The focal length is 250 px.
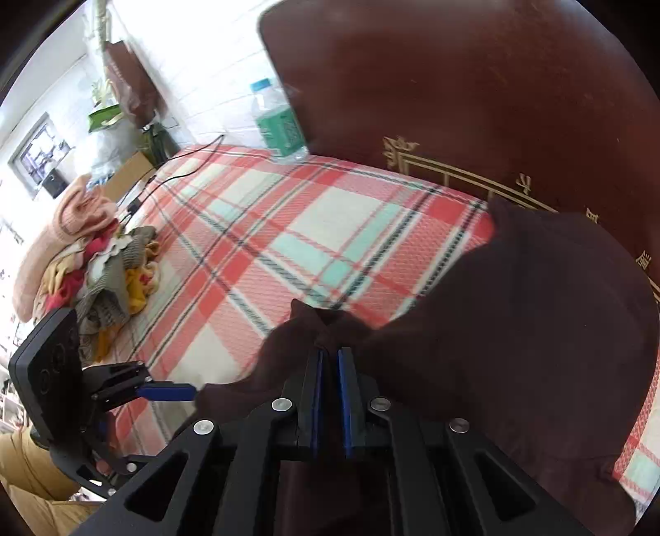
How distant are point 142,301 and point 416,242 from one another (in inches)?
13.82

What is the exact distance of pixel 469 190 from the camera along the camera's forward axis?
0.713 feet

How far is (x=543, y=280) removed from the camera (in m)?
0.145

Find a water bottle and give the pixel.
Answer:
(276, 124)

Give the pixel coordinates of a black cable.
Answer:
(181,176)

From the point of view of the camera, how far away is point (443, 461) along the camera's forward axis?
60 mm

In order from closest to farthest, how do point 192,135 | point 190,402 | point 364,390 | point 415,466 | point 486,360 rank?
point 415,466 → point 364,390 → point 486,360 → point 190,402 → point 192,135

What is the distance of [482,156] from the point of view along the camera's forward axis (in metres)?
0.180

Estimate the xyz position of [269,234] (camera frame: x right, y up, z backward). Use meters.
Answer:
(-0.068, 0.061, -0.279)

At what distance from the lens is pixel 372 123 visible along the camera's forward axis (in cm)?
24.4

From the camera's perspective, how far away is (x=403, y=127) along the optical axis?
22.0 cm

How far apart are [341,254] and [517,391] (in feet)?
0.601

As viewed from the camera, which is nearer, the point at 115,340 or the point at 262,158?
the point at 115,340

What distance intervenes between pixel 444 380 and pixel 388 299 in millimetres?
76

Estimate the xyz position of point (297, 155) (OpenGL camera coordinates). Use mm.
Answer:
(-51, 209, -363)

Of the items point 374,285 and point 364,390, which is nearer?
point 364,390

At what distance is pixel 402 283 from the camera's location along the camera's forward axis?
19.3 cm

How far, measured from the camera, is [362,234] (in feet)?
0.763

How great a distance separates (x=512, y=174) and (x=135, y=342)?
0.467m
